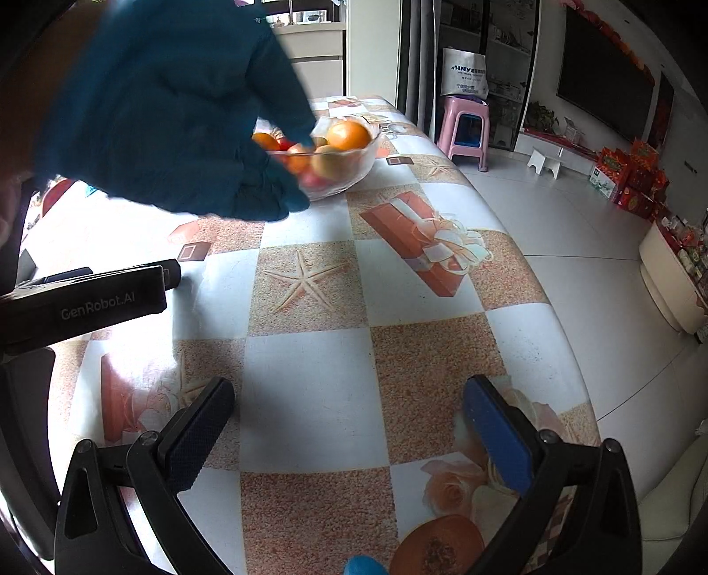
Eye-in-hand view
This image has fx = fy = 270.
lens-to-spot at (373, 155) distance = 18cm
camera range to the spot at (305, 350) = 13cm
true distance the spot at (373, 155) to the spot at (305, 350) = 15cm
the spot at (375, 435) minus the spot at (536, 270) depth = -85cm
